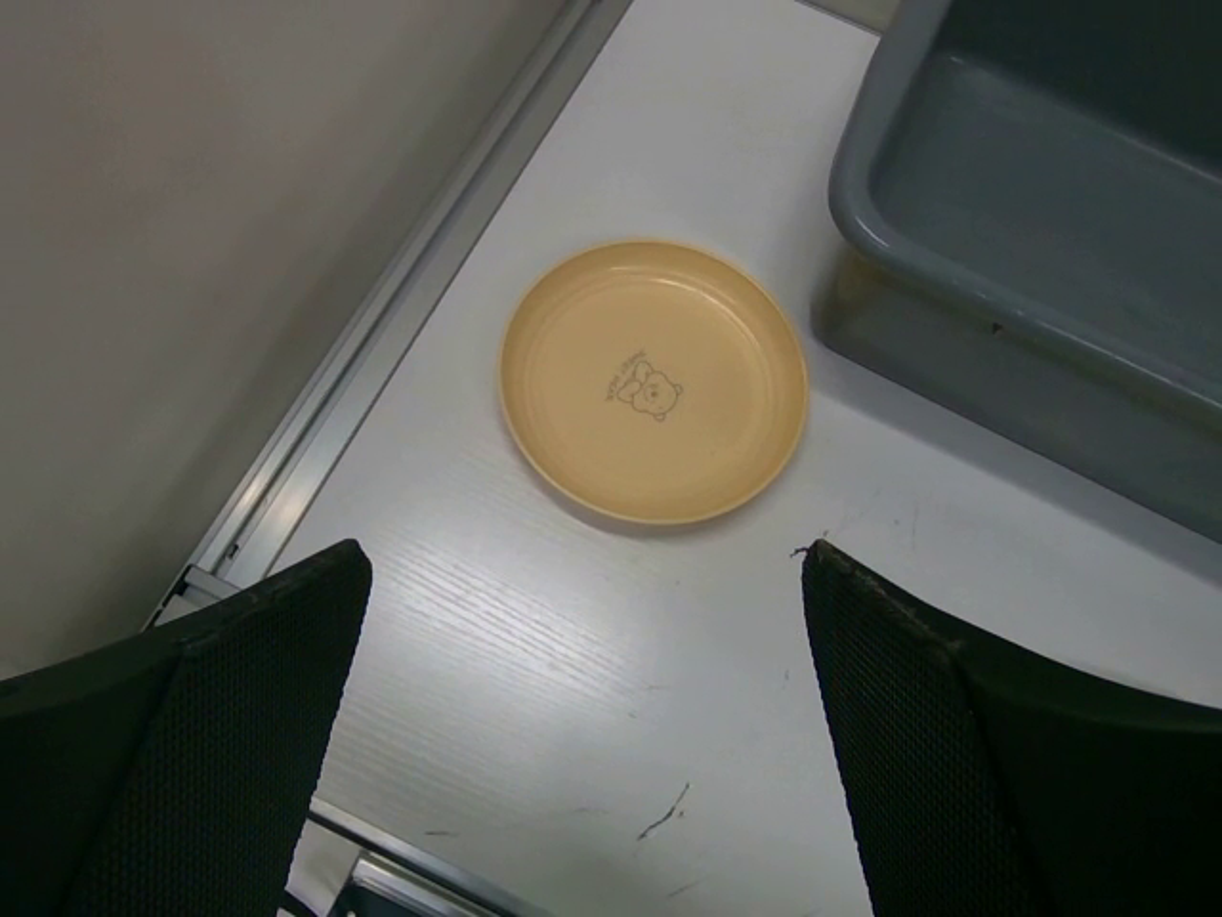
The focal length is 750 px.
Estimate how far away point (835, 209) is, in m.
0.382
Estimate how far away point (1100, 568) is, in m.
0.483
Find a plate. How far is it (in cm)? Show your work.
Location: (655, 386)
Opposite edges: (501, 382), (806, 382)
Apparent span = 806 − 501 = 305 px
Physical span ≈ 19.6 cm
Depth = focal length × physical span ÷ apparent span = 750 × 19.6 ÷ 305 = 48.2 cm
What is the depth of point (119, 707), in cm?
7.4
